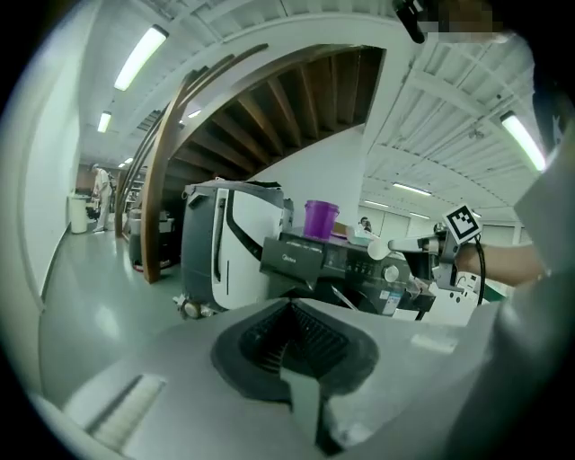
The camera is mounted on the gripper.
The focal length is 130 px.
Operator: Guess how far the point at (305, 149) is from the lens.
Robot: The point at (305, 149) sits about 1.83 meters away.
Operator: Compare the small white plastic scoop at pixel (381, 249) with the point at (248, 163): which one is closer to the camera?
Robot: The small white plastic scoop at pixel (381, 249) is nearer.
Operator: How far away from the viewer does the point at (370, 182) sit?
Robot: 3.78 meters, roughly.
